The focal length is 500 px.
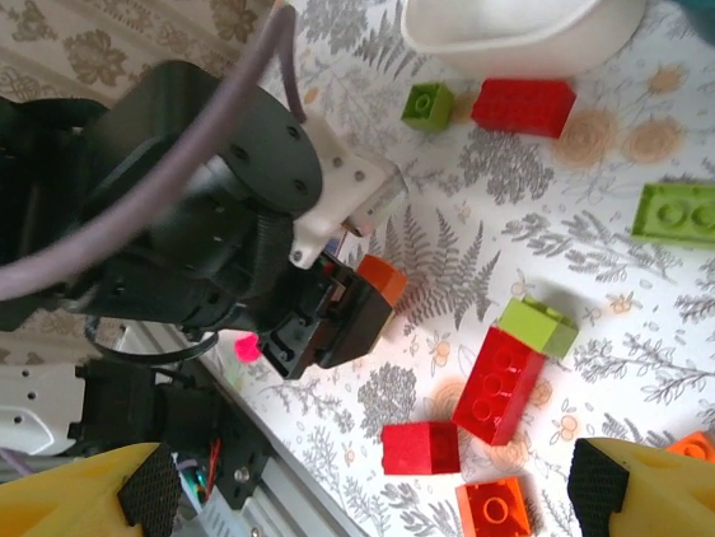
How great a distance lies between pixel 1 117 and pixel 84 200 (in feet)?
0.166

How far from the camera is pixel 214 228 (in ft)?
0.584

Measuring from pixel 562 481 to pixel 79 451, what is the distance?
0.362 m

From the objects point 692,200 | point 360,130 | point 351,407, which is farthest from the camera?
point 360,130

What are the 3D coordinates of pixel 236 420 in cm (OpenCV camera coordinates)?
(-11.6, 14.6, 47.6)

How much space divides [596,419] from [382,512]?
165 millimetres

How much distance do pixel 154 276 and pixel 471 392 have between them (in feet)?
0.629

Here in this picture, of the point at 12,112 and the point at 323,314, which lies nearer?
the point at 12,112

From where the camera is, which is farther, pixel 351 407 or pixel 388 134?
pixel 388 134

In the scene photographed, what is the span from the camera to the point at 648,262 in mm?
268

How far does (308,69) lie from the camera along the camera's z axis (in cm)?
56.5

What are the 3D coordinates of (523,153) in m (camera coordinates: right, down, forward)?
(0.115, -0.080, 0.341)

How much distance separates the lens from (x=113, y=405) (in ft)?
1.354

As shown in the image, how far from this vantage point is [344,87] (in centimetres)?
50.8

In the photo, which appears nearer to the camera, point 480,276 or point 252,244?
point 252,244

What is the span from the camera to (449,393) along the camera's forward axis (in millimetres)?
334

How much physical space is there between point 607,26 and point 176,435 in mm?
465

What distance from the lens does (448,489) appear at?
31.7cm

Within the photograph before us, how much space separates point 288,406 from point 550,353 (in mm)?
253

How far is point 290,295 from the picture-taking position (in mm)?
274

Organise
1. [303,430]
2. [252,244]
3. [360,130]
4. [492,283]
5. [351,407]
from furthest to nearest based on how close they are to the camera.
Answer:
1. [360,130]
2. [303,430]
3. [351,407]
4. [492,283]
5. [252,244]

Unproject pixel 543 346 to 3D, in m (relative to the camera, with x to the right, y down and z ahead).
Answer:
(0.101, 0.042, 0.265)

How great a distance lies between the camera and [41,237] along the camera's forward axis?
0.182 metres
